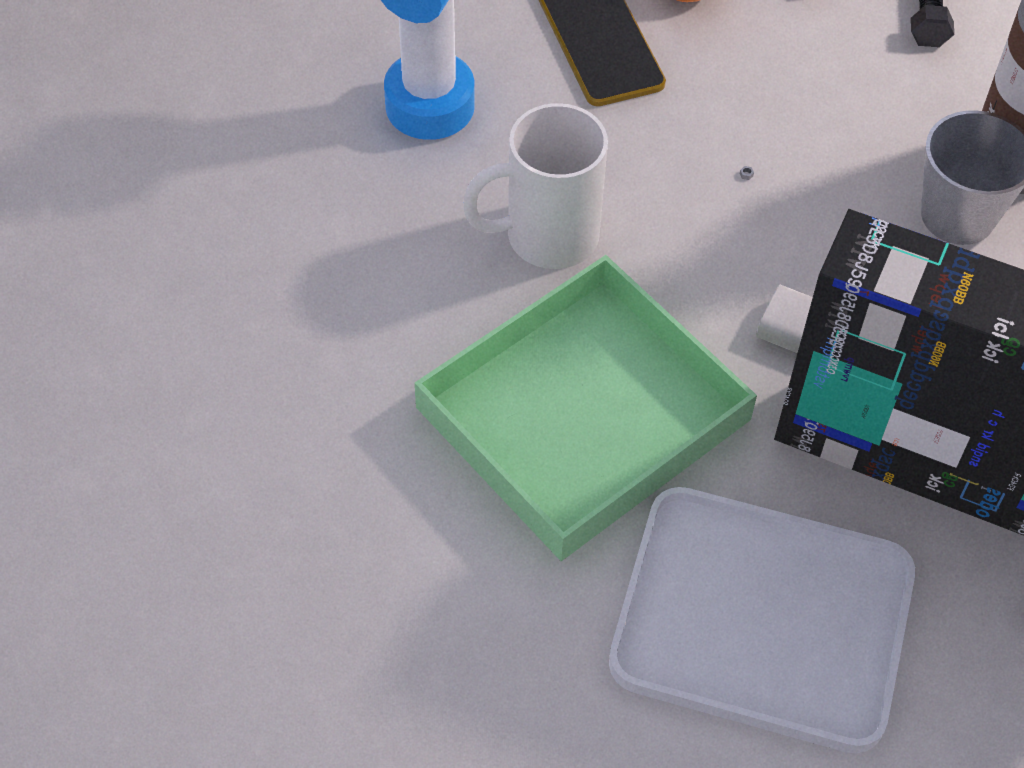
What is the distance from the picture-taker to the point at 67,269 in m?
1.284

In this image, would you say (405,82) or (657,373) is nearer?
(657,373)

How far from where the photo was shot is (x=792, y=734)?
1.083 m

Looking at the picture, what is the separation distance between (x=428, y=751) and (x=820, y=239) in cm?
50.7

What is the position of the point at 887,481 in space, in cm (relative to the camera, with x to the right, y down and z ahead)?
(26.3, 6.8, 118.8)

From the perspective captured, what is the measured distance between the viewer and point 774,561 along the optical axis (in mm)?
1152

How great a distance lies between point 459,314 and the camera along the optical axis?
1266 mm

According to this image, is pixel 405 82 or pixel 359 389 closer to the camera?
pixel 359 389

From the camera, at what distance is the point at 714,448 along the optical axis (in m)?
1.204

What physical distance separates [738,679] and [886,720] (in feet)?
0.317

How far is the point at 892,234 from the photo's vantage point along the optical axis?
106.1 cm

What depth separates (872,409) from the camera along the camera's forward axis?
112.9 centimetres

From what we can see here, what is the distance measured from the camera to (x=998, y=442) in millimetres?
1099

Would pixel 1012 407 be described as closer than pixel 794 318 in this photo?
Yes

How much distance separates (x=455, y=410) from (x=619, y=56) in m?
0.368

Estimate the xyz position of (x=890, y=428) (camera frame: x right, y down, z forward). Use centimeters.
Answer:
(25.4, 3.0, 113.7)

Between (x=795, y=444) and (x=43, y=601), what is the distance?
52.8 centimetres

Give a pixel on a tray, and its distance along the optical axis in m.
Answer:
(765, 619), 1.128 m
